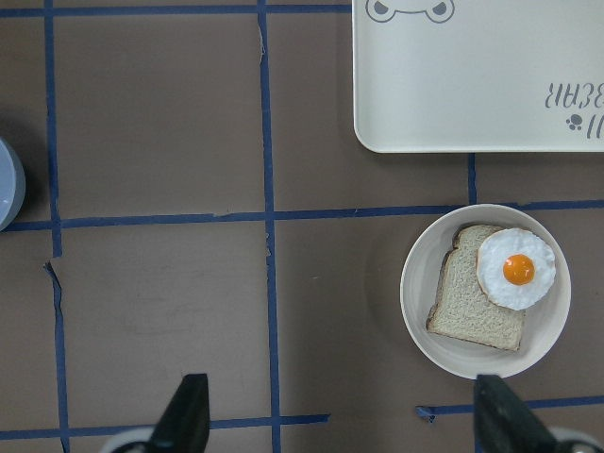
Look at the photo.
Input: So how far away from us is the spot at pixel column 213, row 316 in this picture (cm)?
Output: 49.9 cm
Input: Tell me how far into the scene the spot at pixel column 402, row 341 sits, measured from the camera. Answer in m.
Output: 0.510 m
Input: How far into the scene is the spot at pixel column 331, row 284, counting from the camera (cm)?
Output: 50.5 cm
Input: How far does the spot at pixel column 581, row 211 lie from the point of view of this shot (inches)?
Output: 20.5 in
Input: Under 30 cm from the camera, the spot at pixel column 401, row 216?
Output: no
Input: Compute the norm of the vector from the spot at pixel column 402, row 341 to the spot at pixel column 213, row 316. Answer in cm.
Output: 22.0 cm
